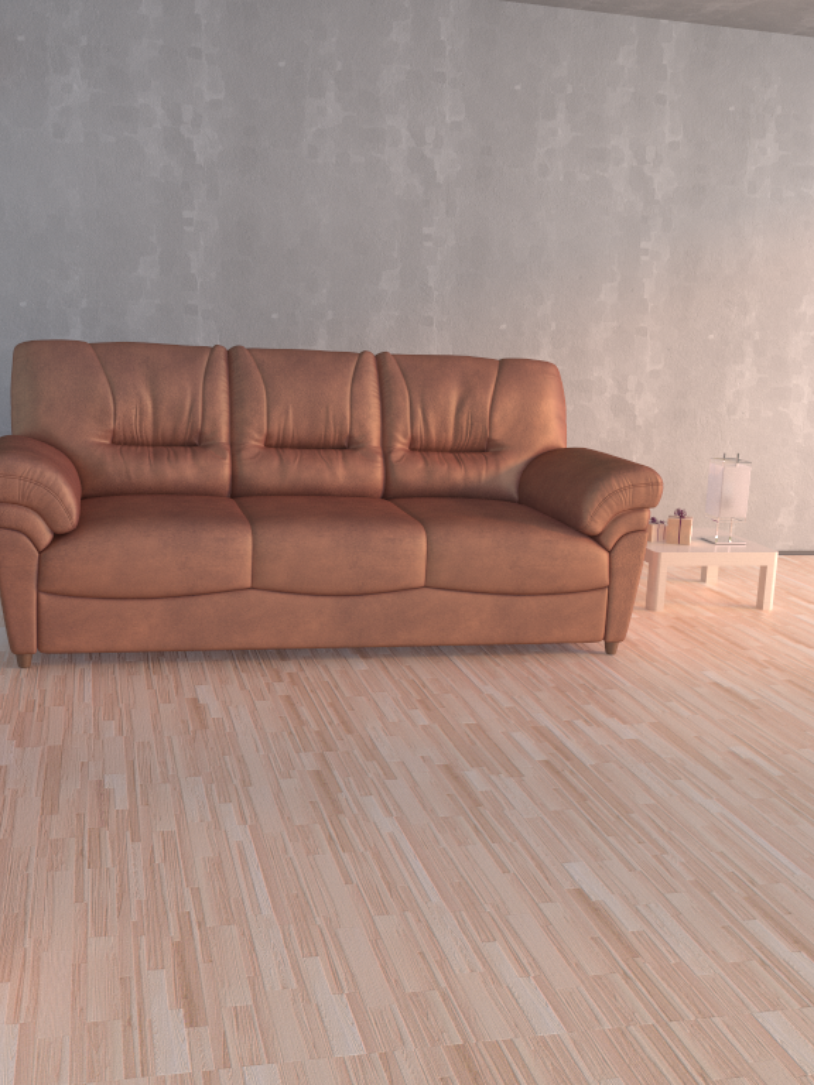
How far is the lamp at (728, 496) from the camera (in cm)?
521.0
